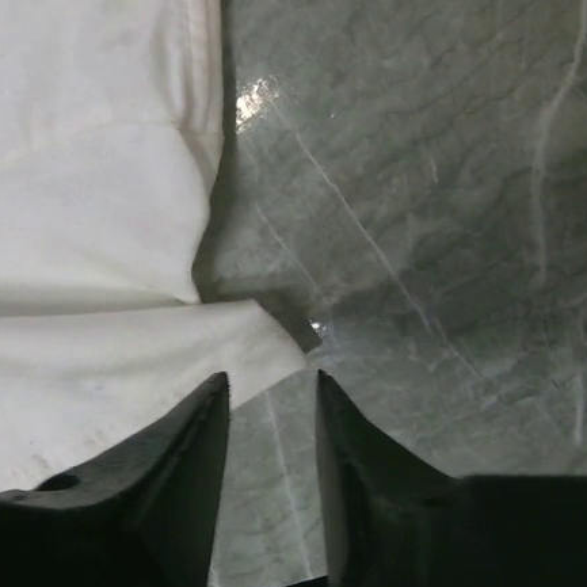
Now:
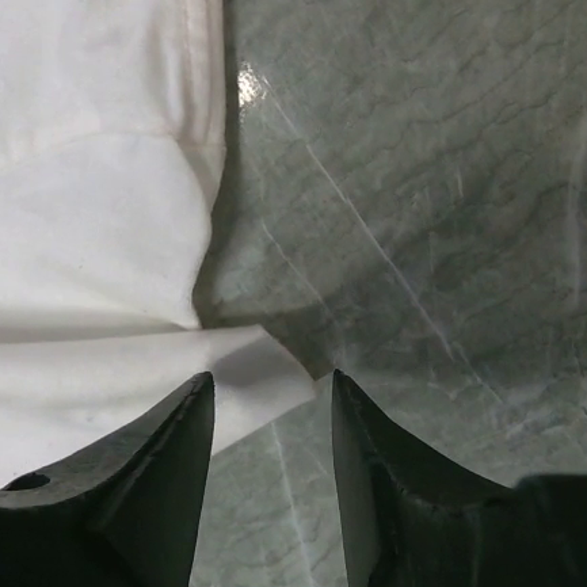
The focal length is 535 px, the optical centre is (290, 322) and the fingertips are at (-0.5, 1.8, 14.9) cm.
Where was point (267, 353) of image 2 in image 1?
[262, 327]
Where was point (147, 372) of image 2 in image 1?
[151, 342]
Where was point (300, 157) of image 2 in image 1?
[290, 146]
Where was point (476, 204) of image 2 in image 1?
[449, 188]
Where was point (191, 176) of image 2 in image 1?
[192, 162]
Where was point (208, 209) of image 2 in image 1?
[206, 192]
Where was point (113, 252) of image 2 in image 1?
[122, 232]
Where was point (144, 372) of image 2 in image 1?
[148, 342]
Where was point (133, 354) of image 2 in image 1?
[139, 326]
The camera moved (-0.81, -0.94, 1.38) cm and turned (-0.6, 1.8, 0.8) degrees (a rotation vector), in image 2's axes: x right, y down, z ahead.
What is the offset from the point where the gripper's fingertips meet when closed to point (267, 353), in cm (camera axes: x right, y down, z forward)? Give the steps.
Match in image 1: (262, 327)
Lens distortion: small
Corrected for the turn = (262, 327) rotated by (0.6, -1.8, -0.8) degrees = (245, 322)
Shift in y = 322 - 353 = -31 px
Pixels from centre = 322 - 322 = 0 px
Depth = (focal length * move down - pixels from centre * move ahead) / shift = (535 * (-0.94) - 0 * 1.38) / (-31) = (-502.9 - 0) / (-31) = -502.9 / (-31) = 16.2 cm
Right of the camera = (x - centre x) * depth / focal length = (267 - 290) * 16.2 / 535 = -0.7 cm
Down from the camera = (y - centre y) * depth / focal length = (353 - 322) * 16.2 / 535 = 0.9 cm
From the fingertips = (right, down, depth) - fingertips = (-0.7, 0.9, 16.2) - (-0.5, 1.8, 14.9) = (-0.2, -0.9, 1.3) cm
Is that point where the fingertips would close? no
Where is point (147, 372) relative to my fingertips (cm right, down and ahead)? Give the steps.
Match in image 1: (151, 342)
Lens distortion: small
Corrected for the turn = (151, 342) rotated by (0.6, -1.8, -0.8) degrees = (133, 339)
Shift in y = 339 - 372 = -33 px
Pixels from centre = 339 - 322 = 17 px
Depth = (focal length * move down - pixels from centre * move ahead) / shift = (535 * (-0.94) - 17 * 1.38) / (-33) = (-502.9 - 23.46) / (-33) = -526.36 / (-33) = 16.0 cm
Right of the camera = (x - centre x) * depth / focal length = (147 - 290) * 16.0 / 535 = -4.3 cm
Down from the camera = (y - centre y) * depth / focal length = (372 - 322) * 16.0 / 535 = 1.5 cm
From the fingertips = (right, down, depth) - fingertips = (-4.3, 1.5, 16.0) - (-0.5, 1.8, 14.9) = (-3.8, -0.3, 1.1) cm
Is that point where the fingertips would close? maybe
